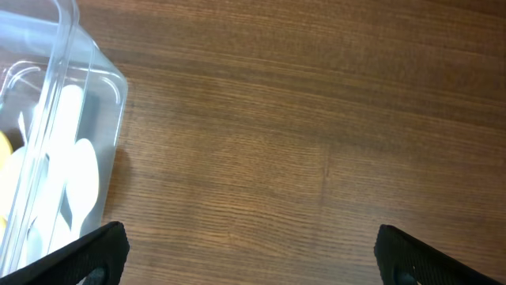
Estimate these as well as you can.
Is the white utensil @ <83, 171> left or right of the gripper, and by how much?
1: 13.1 cm left 2: 13.1 cm right
1
I'm aiming for the container @ <55, 64>: left or right from here?
1: left 2: right
1
From the hand camera, give the container @ <55, 64>'s vertical offset from the gripper centerline.
1: 5.3 cm down 2: 5.3 cm up
2
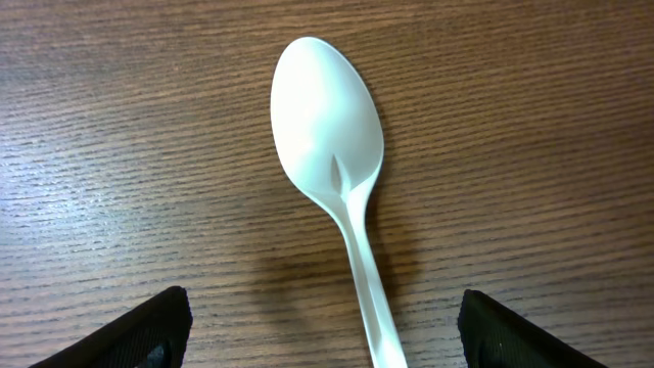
From the hand camera, give the white utensil @ <323, 112>'s vertical offset from the gripper centerline.
1: 4.5 cm up 2: 4.5 cm down
1
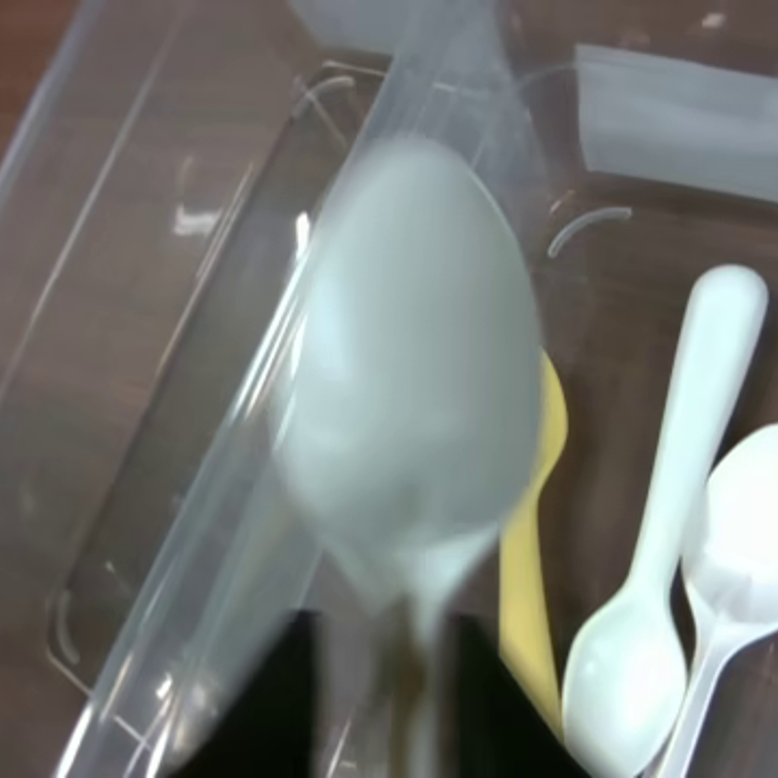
From the hand camera, give the white handle @ <725, 312>'s vertical offset from the gripper centerline. I need it in cm.
0.3 cm up
